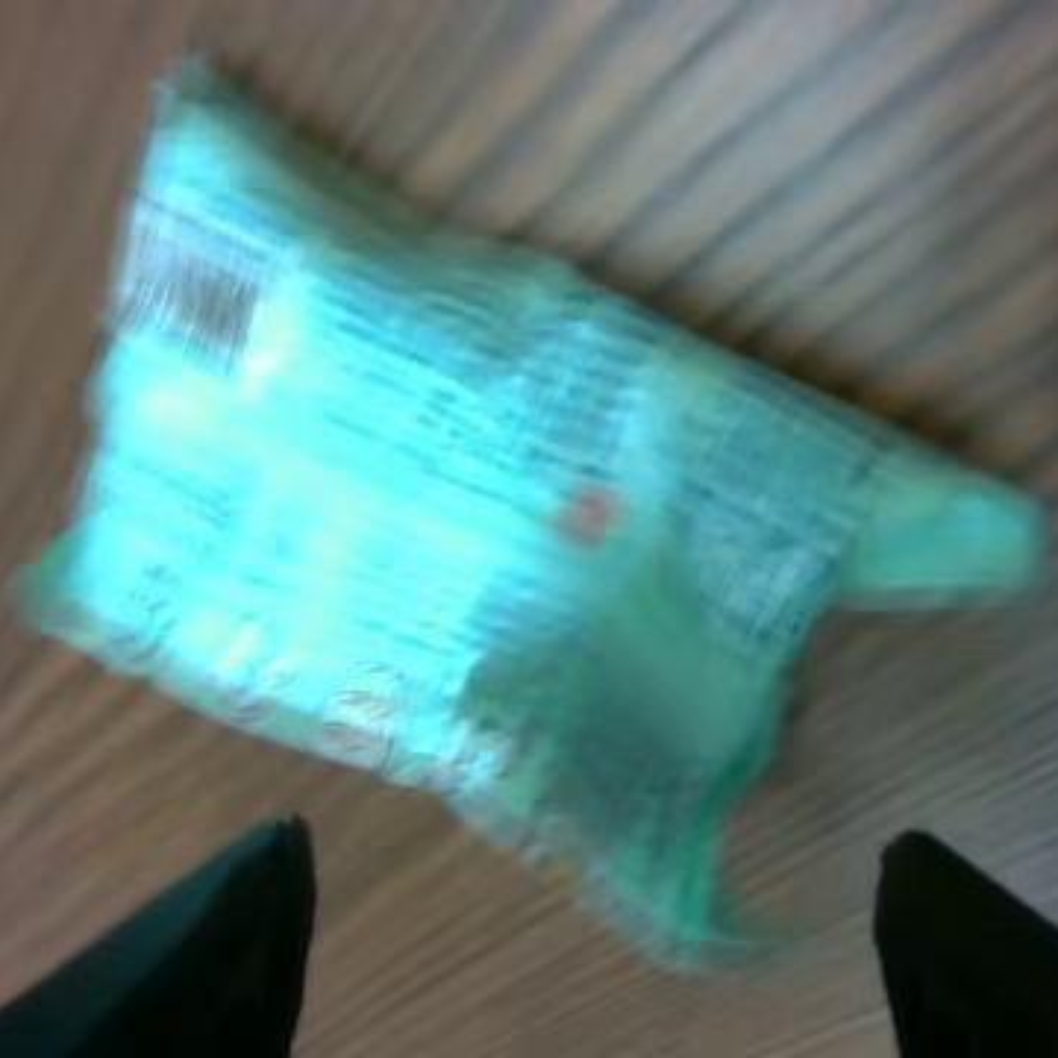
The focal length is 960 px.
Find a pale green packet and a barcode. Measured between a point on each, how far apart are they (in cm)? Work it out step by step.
Pale green packet: pixel (477, 527), depth ~ 12.2 cm
Barcode: pixel (189, 265), depth ~ 12.3 cm
Gap in the image plane ~ 5.1 cm
Depth gap = 12.3 - 12.2 = 0.1 cm
Total distance = sqrt(gap in the image plane**2 + depth gap**2) = sqrt(5.1**2 + 0.1**2) = 5.1 cm
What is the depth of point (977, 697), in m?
0.128
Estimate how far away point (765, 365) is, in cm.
12.1
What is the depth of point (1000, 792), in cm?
13.1
